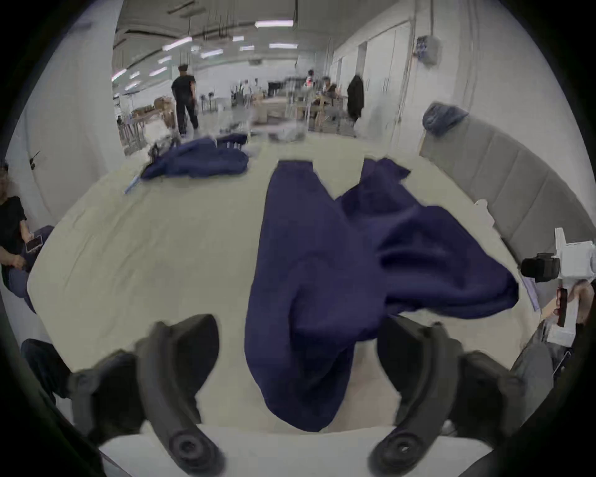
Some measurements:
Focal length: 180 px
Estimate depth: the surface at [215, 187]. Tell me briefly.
Maybe 38.7 cm.

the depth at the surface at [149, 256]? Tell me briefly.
It's about 23.7 cm away.

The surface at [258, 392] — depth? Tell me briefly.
Depth: 13.6 cm.

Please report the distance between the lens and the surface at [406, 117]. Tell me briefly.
Its depth is about 170.1 cm.

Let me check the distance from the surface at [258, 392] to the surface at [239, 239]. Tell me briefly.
22.2 cm or so.

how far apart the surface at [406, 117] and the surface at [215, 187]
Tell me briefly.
Looks like 259.5 cm.

